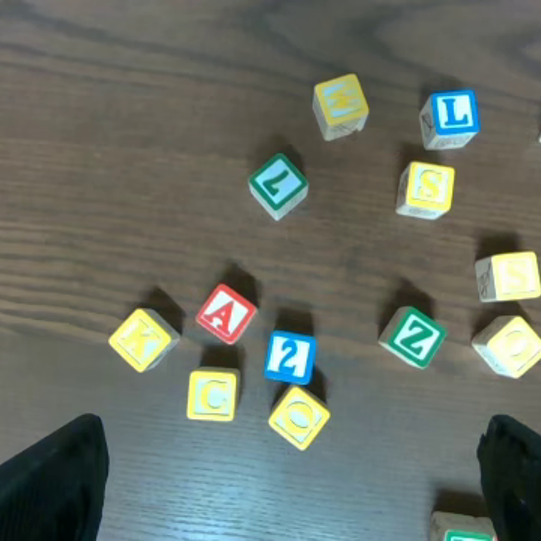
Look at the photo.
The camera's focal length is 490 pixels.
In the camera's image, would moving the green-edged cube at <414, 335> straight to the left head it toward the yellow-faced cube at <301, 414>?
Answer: yes
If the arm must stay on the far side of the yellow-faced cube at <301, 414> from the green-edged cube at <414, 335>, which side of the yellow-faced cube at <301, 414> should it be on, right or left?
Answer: left
